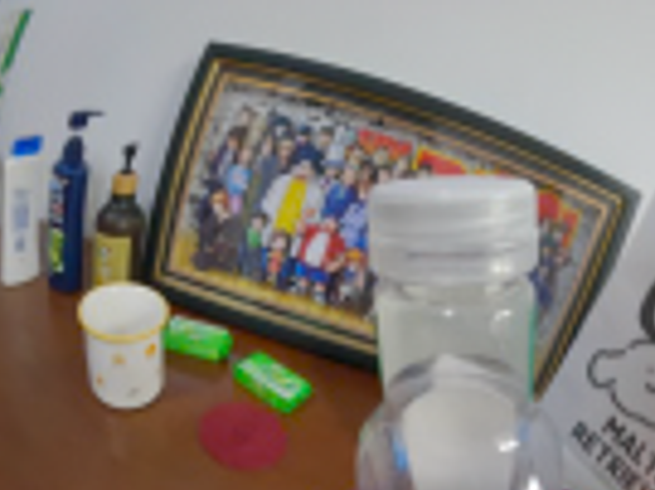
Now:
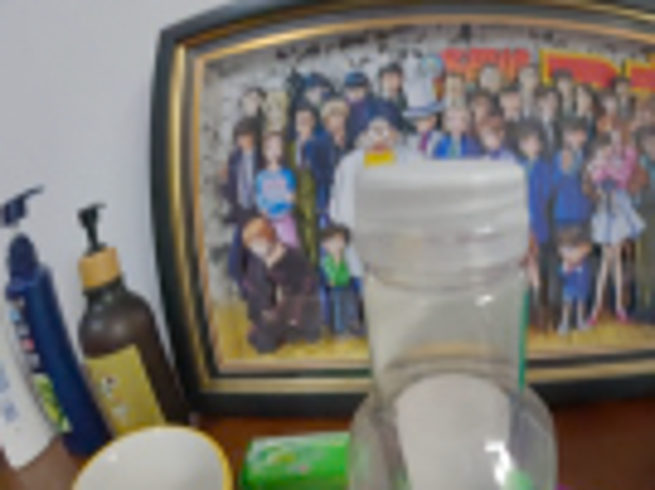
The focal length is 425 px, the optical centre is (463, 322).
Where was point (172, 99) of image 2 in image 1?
[200, 94]
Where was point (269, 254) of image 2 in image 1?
[221, 214]
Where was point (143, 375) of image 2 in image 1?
[128, 256]
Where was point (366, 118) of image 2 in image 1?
[301, 157]
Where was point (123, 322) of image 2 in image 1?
[127, 221]
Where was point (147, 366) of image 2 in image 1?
[133, 252]
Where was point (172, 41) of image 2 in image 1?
[213, 53]
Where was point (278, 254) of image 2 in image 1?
[226, 216]
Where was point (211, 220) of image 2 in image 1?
[195, 178]
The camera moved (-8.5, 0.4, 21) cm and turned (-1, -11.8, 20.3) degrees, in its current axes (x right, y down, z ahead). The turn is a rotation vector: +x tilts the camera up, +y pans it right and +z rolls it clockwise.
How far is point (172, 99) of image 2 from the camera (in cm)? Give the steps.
Match in image 1: (200, 94)
Lens distortion: too large to triangulate
Depth: about 23.5 cm
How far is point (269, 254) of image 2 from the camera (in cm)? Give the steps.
Match in image 1: (221, 214)
Lens distortion: too large to triangulate
Depth: about 29.5 cm
